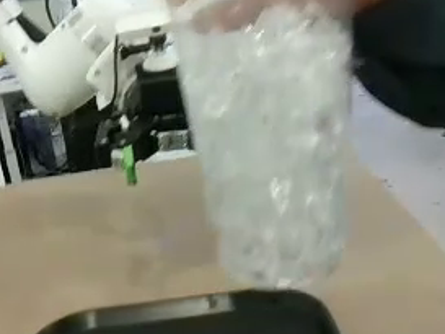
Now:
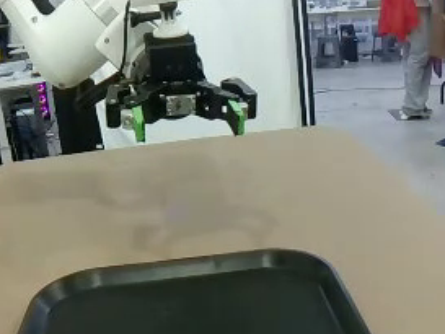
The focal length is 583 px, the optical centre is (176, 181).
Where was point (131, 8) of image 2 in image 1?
[120, 41]
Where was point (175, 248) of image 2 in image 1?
[169, 282]
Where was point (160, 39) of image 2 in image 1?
[151, 73]
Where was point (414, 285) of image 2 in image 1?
[407, 323]
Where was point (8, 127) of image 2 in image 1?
[13, 129]
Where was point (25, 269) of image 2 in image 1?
[21, 306]
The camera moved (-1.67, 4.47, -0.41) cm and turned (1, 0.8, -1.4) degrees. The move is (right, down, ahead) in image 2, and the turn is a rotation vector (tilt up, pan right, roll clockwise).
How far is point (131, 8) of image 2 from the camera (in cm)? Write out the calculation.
In image 1: (120, 41)
Lens distortion: too large to triangulate
Estimated depth ~ 59.1 cm
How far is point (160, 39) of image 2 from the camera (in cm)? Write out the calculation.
In image 1: (151, 73)
Lens distortion: small
With the camera's turn undone = (151, 73) rotated by (-1, -0.8, 1.4) degrees = (145, 83)
Shift in y = 83 - 39 = 44 px
Pixels from centre = 83 - 181 = -98 px
Depth = (focal length * move down - pixels from centre * move ahead) / shift = (583 * 4.47 - (-98) * (-0.41)) / 44 = (2606.01 - 40.18) / 44 = 2565.83 / 44 = 58.3 cm
